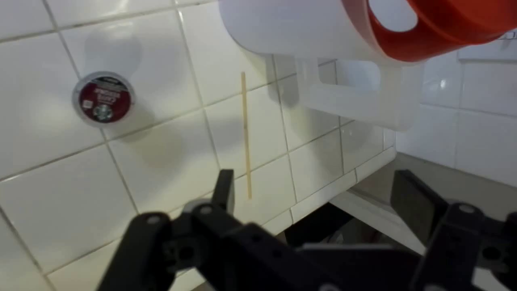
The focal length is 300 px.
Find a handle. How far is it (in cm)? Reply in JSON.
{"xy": [383, 106], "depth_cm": 28.4}
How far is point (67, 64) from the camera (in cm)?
27.3
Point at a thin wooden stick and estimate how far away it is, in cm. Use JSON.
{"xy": [243, 74], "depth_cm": 37.2}
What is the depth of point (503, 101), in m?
0.420
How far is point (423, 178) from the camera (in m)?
0.557
